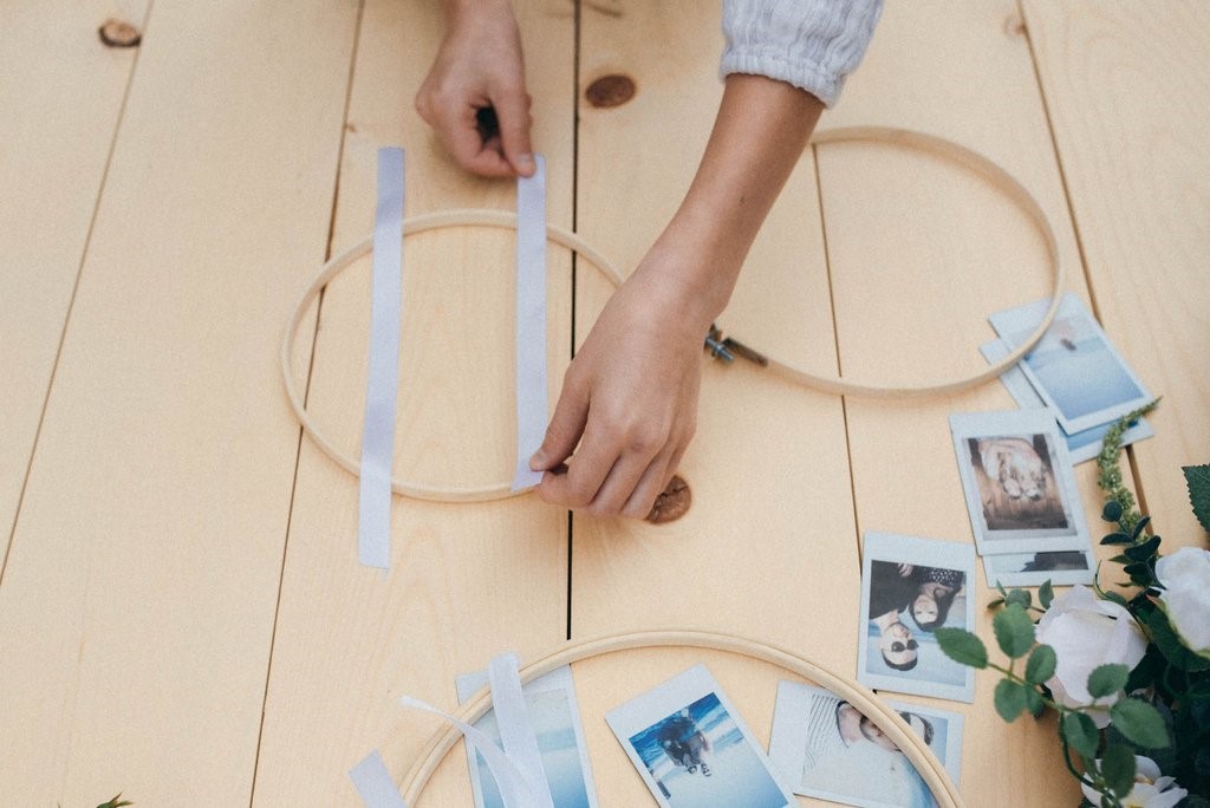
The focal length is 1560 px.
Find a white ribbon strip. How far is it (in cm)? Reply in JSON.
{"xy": [383, 365], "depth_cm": 76.1}
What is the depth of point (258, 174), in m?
0.83
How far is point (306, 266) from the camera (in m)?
0.79
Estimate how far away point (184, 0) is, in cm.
90.0
